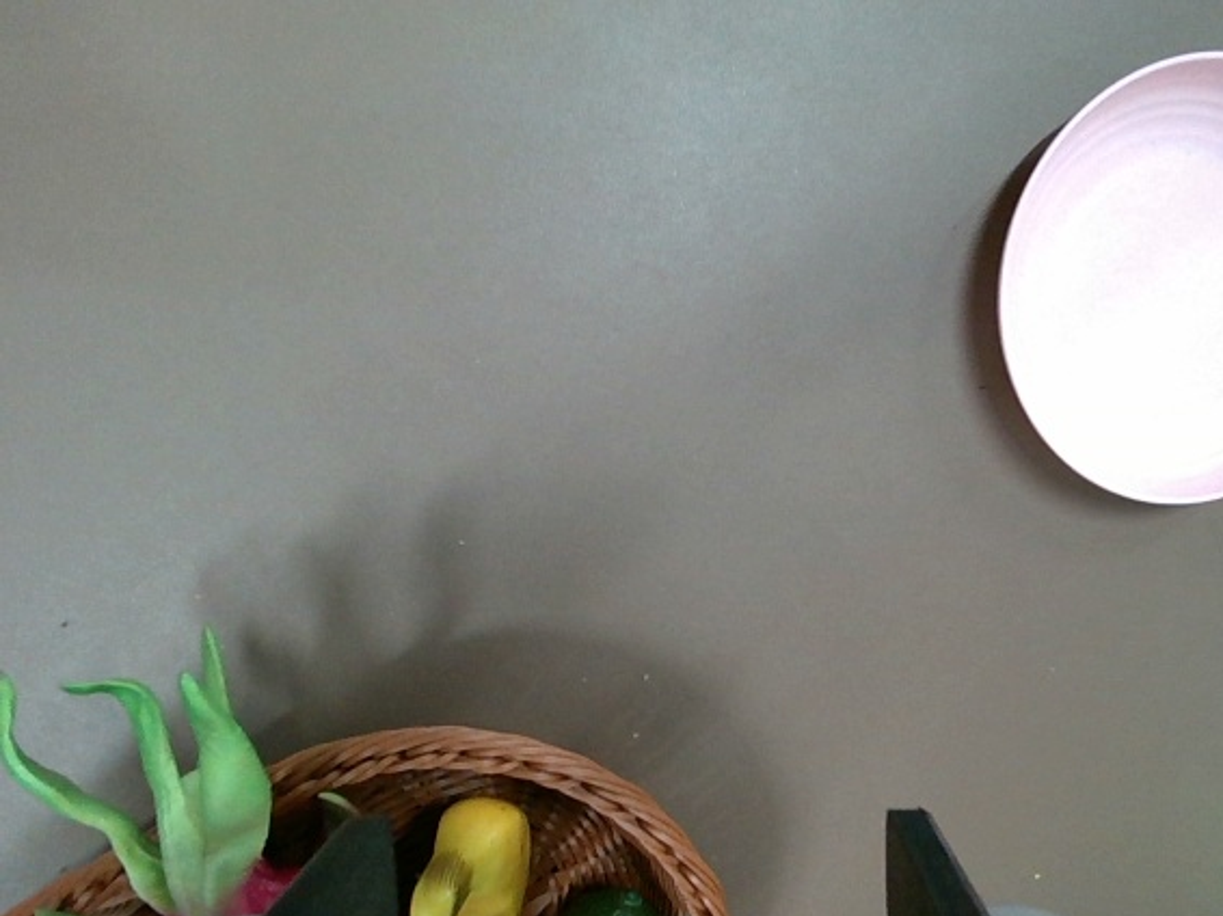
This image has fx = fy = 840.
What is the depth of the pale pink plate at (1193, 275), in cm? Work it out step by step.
Physical size: about 19.8 cm
Edge pixels: (1190, 55), (1190, 502)
Apparent size = 502 - 55 = 447 px
Distance = focal length * physical size / apparent size = 840 * 19.8 / 447 = 37.2 cm
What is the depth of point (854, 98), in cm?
35.8
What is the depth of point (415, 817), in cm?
37.5
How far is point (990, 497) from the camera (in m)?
0.403
